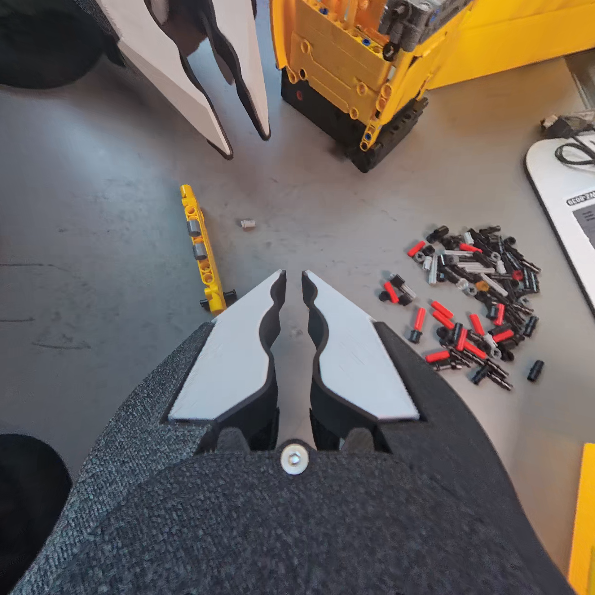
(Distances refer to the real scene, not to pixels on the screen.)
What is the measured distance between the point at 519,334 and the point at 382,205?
137 millimetres

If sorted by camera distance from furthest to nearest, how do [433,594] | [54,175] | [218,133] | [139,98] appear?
[139,98], [54,175], [218,133], [433,594]

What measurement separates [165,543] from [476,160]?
301 mm

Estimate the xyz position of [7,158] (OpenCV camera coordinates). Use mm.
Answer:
(-214, -103, 184)

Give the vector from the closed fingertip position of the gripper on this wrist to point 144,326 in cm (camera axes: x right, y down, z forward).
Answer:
(-10.0, 3.3, 1.1)

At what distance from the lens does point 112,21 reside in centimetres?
11.5

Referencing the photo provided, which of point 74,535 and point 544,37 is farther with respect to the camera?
point 544,37

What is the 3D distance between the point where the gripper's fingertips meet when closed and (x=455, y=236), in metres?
0.134

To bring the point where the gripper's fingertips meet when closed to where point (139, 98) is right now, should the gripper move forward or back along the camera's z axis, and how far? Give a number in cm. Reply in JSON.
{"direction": "forward", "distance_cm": 5.5}

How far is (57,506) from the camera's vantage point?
127 mm

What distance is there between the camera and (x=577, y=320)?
0.623ft

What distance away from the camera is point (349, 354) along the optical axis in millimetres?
82

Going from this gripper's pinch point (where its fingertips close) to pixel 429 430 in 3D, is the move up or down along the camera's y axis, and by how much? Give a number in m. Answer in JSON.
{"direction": "down", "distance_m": 0.047}

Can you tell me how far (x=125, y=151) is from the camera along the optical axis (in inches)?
7.65

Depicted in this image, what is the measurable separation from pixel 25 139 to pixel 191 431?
26.9 centimetres

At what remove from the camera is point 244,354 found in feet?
0.266

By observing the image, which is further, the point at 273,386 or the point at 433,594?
the point at 273,386

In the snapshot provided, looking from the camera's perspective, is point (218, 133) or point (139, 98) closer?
point (218, 133)

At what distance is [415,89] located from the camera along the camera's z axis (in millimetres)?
181

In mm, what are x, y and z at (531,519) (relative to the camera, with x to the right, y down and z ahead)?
(144, 137, 154)

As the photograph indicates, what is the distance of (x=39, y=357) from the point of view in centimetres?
15.4

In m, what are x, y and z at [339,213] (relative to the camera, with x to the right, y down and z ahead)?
(0.033, -0.066, 0.197)

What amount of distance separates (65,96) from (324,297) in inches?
10.77

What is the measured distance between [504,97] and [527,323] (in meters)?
0.223

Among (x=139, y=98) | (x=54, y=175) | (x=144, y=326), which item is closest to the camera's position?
(x=144, y=326)

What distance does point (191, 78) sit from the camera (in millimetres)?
128

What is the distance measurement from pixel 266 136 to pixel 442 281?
0.156 m
